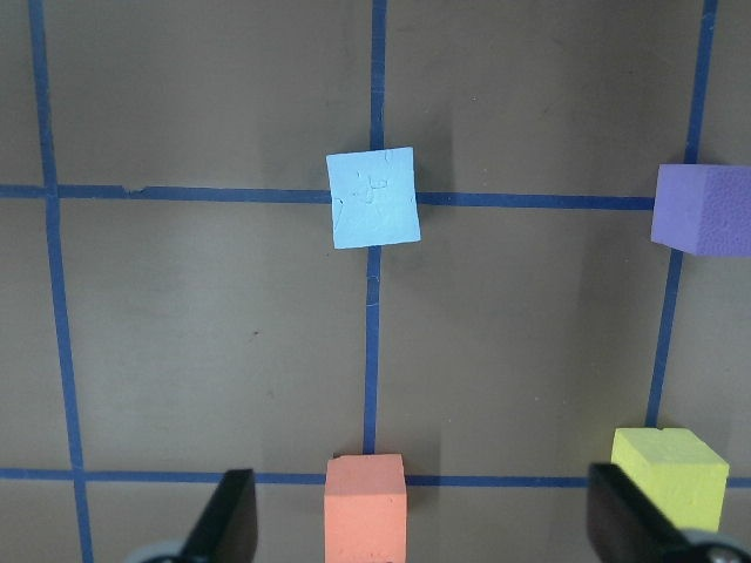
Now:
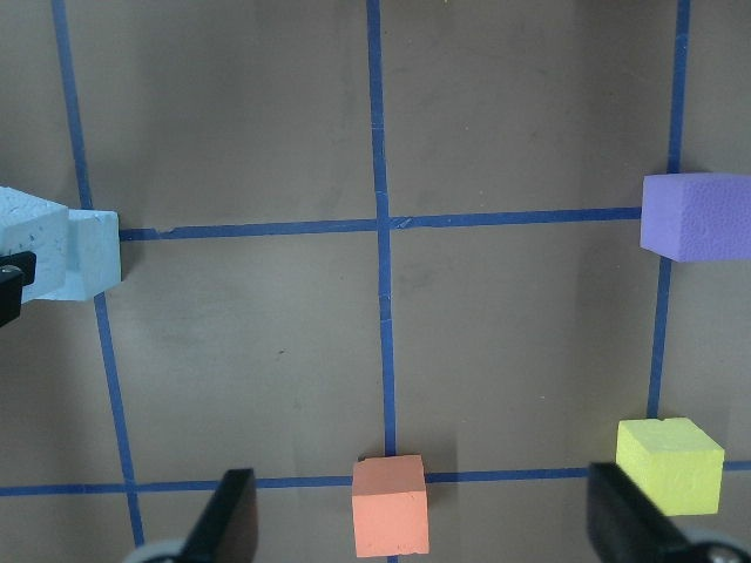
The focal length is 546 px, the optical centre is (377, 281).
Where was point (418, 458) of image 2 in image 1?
[398, 457]
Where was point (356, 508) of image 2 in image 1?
[328, 509]
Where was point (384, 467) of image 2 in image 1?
[361, 466]
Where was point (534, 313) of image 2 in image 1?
[533, 306]
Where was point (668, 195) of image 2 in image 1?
[687, 184]
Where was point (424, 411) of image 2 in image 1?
[408, 406]
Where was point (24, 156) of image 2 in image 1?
out of view
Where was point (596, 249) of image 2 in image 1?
[604, 240]
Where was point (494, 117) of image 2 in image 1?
[505, 89]
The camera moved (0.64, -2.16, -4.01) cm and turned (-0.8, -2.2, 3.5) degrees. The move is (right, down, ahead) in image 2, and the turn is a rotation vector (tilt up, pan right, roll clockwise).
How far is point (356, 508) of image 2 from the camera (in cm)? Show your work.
In image 1: (328, 509)
Lens distortion: small
With the camera's turn undone = (328, 509) rotated by (0.8, 2.2, -3.5) degrees = (363, 502)
Disparity in x = 363 − 356 = 7 px, too small to triangulate
Depth ≈ 44.3 cm
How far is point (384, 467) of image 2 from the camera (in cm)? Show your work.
In image 1: (361, 466)
Lens distortion: small
With the camera's turn undone = (361, 466) rotated by (0.8, 2.2, -3.5) degrees = (393, 458)
Disparity in x = 393 − 384 = 9 px, too small to triangulate
Depth ≈ 48.1 cm
